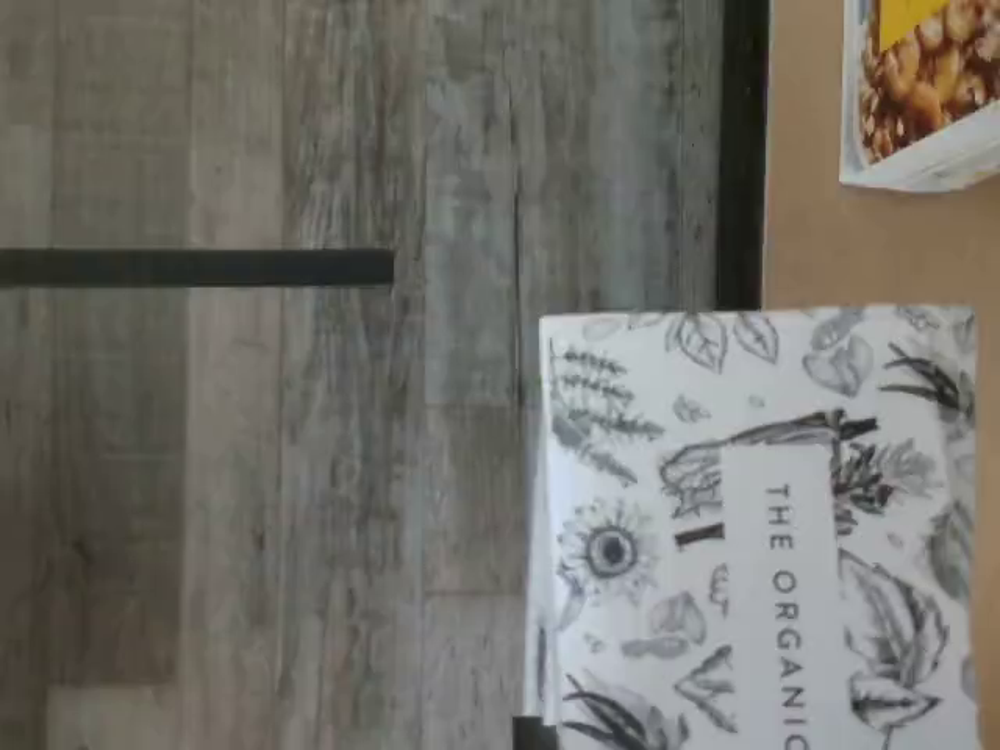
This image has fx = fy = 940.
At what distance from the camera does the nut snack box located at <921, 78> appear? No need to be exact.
35 centimeters.
